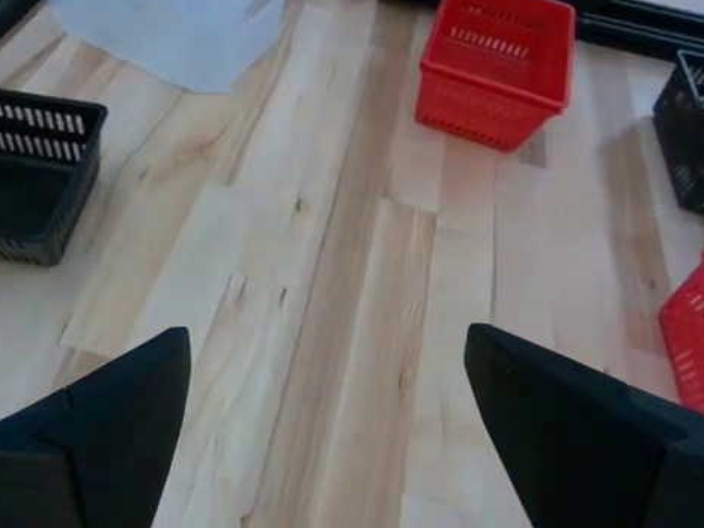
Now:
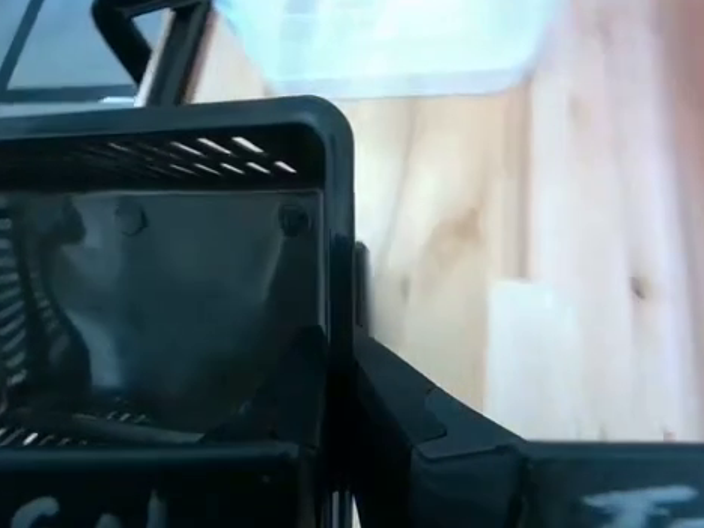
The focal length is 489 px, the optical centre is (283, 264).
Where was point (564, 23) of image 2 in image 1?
[311, 55]
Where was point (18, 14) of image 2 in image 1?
out of view
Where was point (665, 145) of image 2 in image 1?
[344, 133]
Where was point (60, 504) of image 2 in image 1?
on the gripper
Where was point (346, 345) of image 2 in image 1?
on the gripper
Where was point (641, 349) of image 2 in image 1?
[287, 239]
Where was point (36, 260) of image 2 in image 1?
out of view
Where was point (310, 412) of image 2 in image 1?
on the gripper
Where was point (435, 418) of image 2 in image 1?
on the gripper
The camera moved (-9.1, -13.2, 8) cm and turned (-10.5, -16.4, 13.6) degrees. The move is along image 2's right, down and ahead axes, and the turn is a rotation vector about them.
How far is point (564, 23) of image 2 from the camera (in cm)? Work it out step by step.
In image 1: (311, 55)
Lens distortion: small
Without the rotation = (311, 55) rotated by (10.5, 16.4, -13.6) degrees = (396, -93)
Parallax in x = 396 − 564 = -168 px
Pixels from centre = 396 − 283 = 113 px
Depth = (focal length × move right − pixels from centre × move ahead) ÷ parallax = (489 × (-9.1) − 113 × 8) ÷ (-168) = (-4449.9 − 904) ÷ (-168) = -5353.9 ÷ (-168) = 31.9 cm
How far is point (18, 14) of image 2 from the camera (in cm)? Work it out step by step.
In image 1: out of view, so can't triangulate
Depth ≈ 191.5 cm
